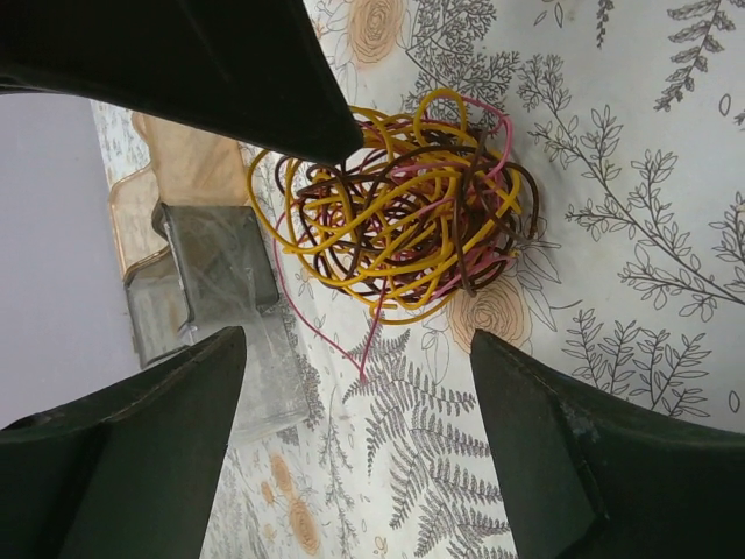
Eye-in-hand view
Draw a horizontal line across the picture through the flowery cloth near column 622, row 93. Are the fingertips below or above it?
below

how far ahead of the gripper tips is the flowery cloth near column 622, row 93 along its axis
~5.0 centimetres

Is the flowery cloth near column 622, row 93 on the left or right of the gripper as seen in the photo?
right

